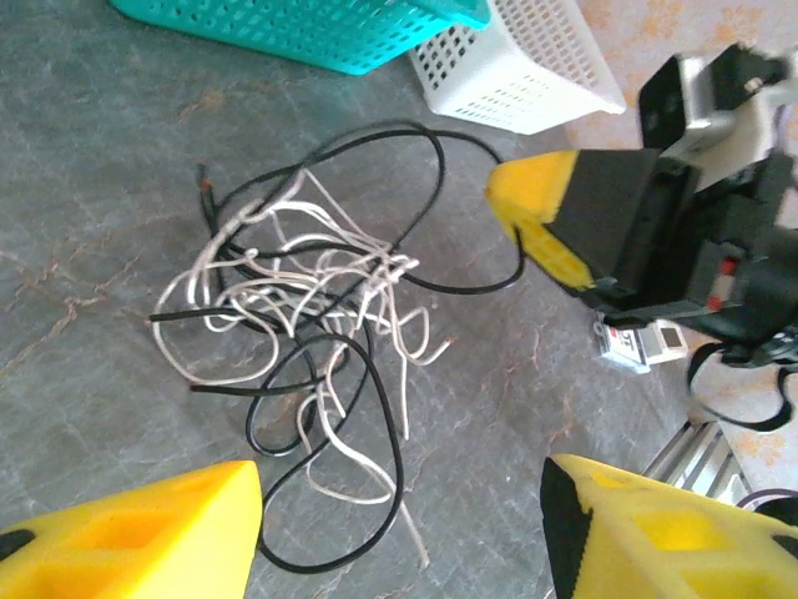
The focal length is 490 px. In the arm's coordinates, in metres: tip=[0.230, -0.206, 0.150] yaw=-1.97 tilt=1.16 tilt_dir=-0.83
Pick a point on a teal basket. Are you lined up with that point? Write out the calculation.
Teal basket: at (347, 36)
Going straight down, the gripper lands at: (146, 535)
Offset right in the image ~ 0.039 m
Offset up in the image ~ 0.300 m
Image right, in the arm's axes = (cos(yaw), sin(yaw)) = (cos(-1.97), sin(-1.97)) = (-0.389, -0.921)
Image up, in the arm's axes = (-sin(yaw), cos(yaw)) = (0.921, -0.389)
Move = offset right * image right + offset up * image up = 0.039 * (-0.389, -0.921) + 0.300 * (0.921, -0.389) = (0.261, -0.153) m
Goal = tip + move = (0.230, -0.206) + (0.261, -0.153) = (0.491, -0.359) m
Length of the move = sqrt(0.261**2 + (-0.153)**2) = 0.303 m
Lined up (within 0.02 m)? 0.303 >= 0.02, so no
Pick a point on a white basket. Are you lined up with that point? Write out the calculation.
White basket: at (530, 74)
Going straight down, the gripper lands at: (146, 535)
Offset right in the image ~ 0.172 m
Offset up in the image ~ 0.326 m
Image right, in the arm's axes = (cos(yaw), sin(yaw)) = (cos(-1.97), sin(-1.97)) = (-0.389, -0.921)
Image up, in the arm's axes = (-sin(yaw), cos(yaw)) = (0.921, -0.389)
Move = offset right * image right + offset up * image up = 0.172 * (-0.389, -0.921) + 0.326 * (0.921, -0.389) = (0.233, -0.285) m
Goal = tip + move = (0.230, -0.206) + (0.233, -0.285) = (0.463, -0.491) m
Length of the move = sqrt(0.233**2 + (-0.285)**2) = 0.368 m
Lined up (within 0.02 m)? 0.368 >= 0.02, so no
